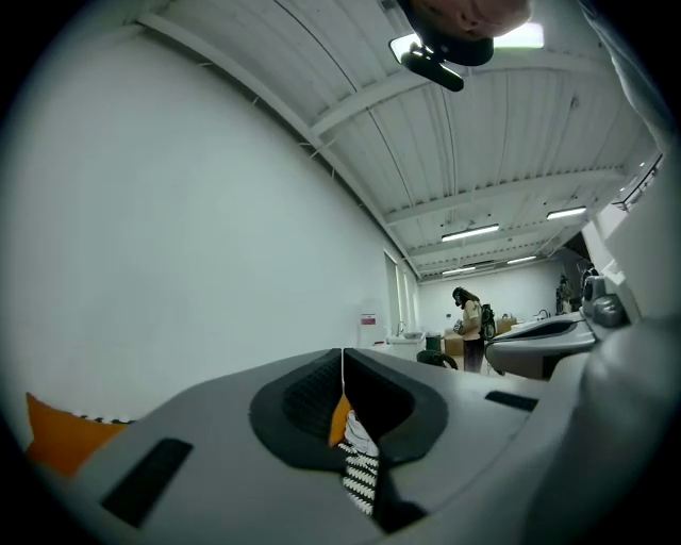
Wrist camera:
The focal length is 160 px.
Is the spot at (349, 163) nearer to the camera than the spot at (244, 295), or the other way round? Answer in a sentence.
That would be the spot at (244, 295).
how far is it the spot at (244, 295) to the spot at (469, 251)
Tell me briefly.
Roughly 4.53 metres in a straight line.
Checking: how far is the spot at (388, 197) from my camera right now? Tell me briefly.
2.21 metres from the camera.
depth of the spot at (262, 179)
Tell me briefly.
Around 0.91 metres.
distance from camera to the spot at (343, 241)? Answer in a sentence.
The spot at (343, 241) sits about 1.63 metres away.
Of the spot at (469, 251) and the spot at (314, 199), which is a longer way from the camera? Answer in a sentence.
I think the spot at (469, 251).
